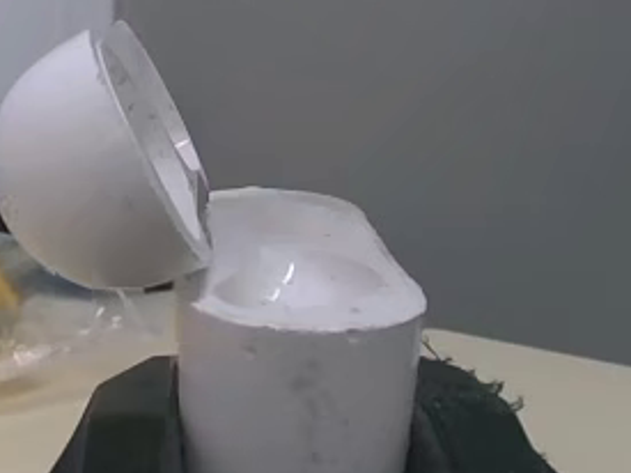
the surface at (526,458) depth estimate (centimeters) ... 7.3
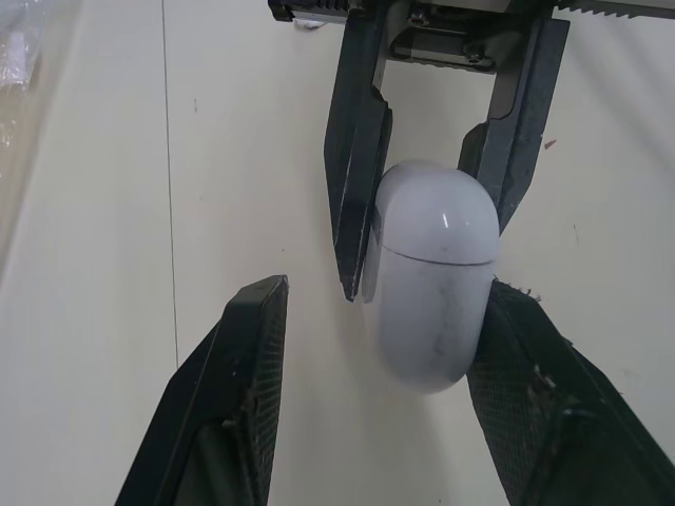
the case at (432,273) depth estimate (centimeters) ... 7.3
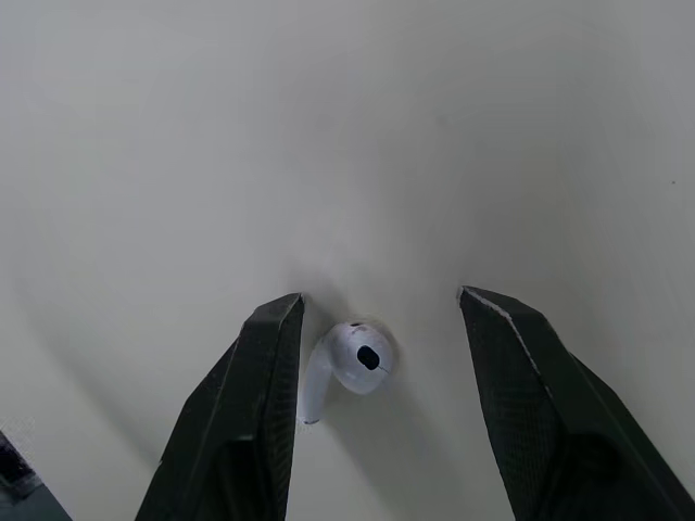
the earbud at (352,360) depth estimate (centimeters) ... 10.3
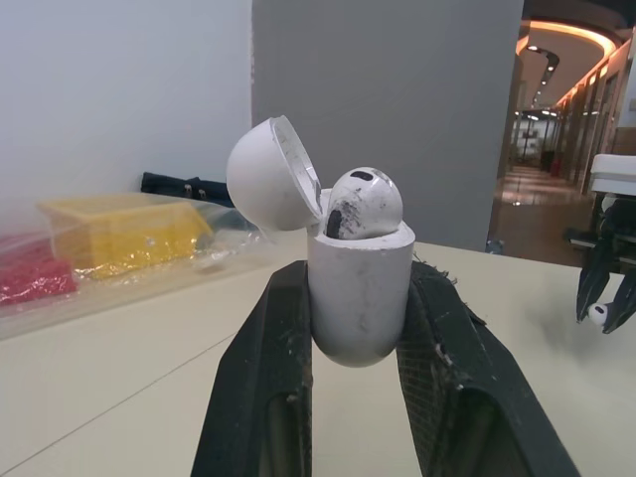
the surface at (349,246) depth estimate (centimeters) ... 6.9
